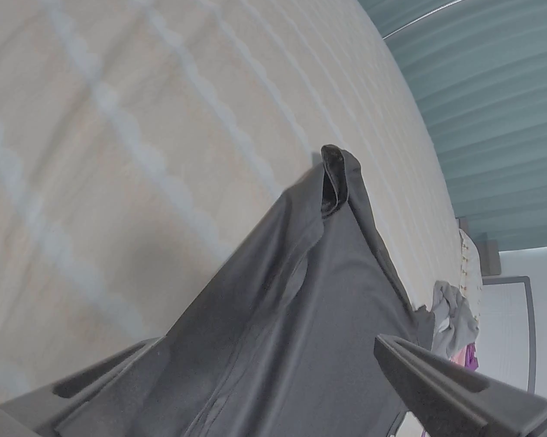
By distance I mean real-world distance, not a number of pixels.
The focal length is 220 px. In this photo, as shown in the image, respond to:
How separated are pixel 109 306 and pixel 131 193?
0.221ft

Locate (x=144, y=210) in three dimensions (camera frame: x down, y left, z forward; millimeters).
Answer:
(-6, 78, 126)

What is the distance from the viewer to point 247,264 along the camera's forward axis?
6.35 inches

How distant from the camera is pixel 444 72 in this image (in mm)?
946

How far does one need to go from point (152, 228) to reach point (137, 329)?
0.201ft

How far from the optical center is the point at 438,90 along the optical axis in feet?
3.359

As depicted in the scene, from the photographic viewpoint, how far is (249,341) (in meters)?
0.149

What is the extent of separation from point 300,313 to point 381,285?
0.570 ft

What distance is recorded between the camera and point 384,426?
269mm

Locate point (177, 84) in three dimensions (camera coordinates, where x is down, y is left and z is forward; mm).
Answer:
(-105, 74, 152)

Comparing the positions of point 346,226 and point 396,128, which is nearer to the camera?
point 346,226

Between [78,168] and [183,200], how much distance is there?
0.225ft

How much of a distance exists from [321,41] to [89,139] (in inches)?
15.65

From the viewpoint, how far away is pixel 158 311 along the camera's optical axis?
11.9cm

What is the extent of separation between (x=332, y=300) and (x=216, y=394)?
5.63 inches

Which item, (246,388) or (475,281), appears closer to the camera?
(246,388)

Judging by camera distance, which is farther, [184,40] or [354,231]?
[354,231]

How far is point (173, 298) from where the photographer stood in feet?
0.415

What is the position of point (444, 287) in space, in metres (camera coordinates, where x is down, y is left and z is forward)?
(0.189, -0.483, 0.520)

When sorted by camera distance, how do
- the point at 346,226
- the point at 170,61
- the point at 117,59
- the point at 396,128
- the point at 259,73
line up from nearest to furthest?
1. the point at 117,59
2. the point at 170,61
3. the point at 259,73
4. the point at 346,226
5. the point at 396,128

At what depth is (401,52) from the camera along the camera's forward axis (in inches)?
39.95

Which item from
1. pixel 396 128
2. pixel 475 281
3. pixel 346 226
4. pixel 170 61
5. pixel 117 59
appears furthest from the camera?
pixel 475 281

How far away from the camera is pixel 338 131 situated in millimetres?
294
